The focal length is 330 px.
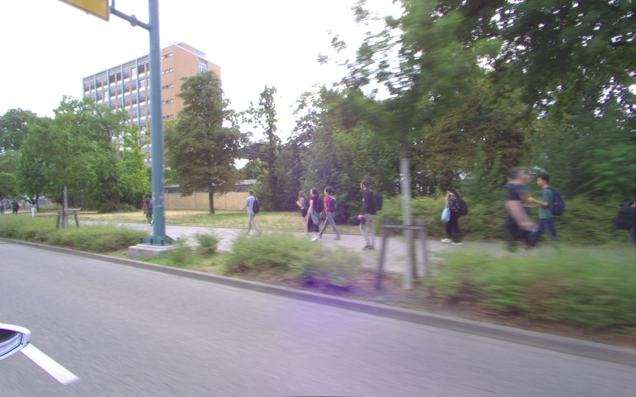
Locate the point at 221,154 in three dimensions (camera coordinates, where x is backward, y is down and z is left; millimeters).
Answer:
(-25407, -3790, 7549)

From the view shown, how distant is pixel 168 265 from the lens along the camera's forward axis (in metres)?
7.63

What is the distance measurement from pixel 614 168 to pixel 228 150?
77.8ft

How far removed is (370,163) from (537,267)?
1245 cm

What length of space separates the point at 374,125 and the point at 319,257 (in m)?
2.30

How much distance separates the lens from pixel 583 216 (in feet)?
27.2

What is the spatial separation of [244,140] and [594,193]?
872 inches

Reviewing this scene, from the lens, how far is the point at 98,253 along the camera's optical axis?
9.44 m

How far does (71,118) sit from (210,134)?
12796 mm

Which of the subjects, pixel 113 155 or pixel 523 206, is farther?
pixel 113 155

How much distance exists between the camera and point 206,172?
2675cm

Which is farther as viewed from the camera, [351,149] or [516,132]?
[516,132]

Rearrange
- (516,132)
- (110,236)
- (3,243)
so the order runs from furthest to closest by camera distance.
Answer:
(516,132) > (3,243) > (110,236)

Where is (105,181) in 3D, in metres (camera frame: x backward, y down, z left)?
(-35.37, -2.43, 23.11)

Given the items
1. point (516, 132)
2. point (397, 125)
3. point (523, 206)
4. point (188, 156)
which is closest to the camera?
point (397, 125)

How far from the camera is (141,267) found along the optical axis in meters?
7.92

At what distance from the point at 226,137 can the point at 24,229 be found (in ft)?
46.2

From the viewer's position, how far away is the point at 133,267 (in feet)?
25.8

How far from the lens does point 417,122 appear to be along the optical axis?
15.7 feet

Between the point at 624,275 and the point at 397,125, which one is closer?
the point at 624,275

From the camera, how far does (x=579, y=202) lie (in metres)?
8.43

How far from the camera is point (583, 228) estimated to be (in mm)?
8270

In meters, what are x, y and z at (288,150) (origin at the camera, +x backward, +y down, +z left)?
(-26.78, -4.27, 2.48)
